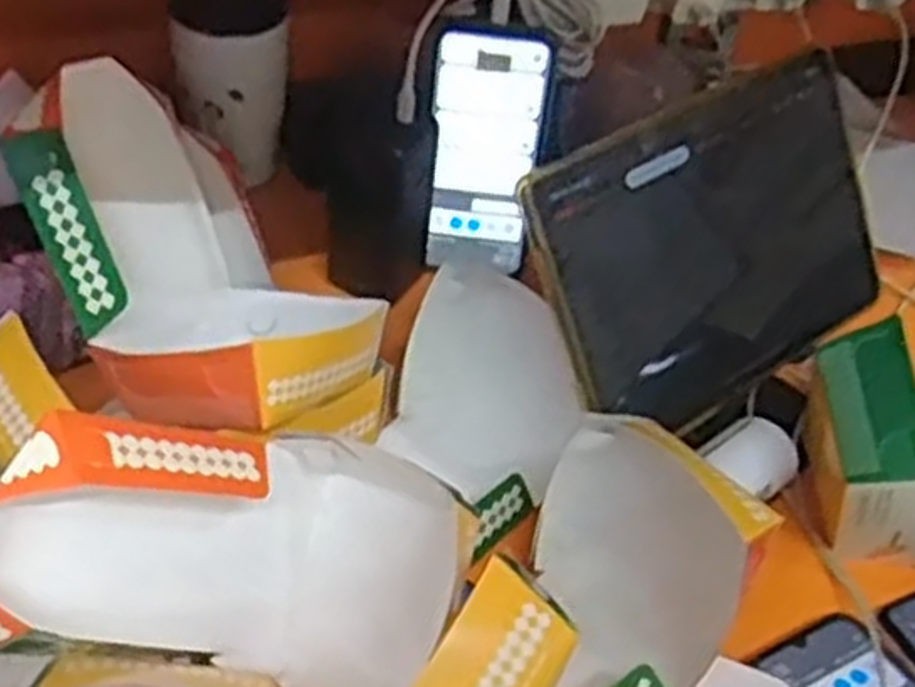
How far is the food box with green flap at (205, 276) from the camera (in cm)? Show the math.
Edge pixels: (21, 112), (335, 401)
True size parallel to the image plane ≈ 22.3 cm
Size in pixels = sqrt((335 - 21)^2 + (401 - 112)^2) = 427 px
Focal length ≈ 1180 px
Distance = focal length * true size / size in pixels = 1180 * 22.3 / 427 = 61.6 cm
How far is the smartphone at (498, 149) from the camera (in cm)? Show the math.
Edge pixels: (498, 26), (470, 262)
True size parallel to the image plane ≈ 15.8 cm
Size in pixels = sqrt((498 - 470)^2 + (262 - 26)^2) = 238 px
Distance = focal length * true size / size in pixels = 1180 * 15.8 / 238 = 78.3 cm
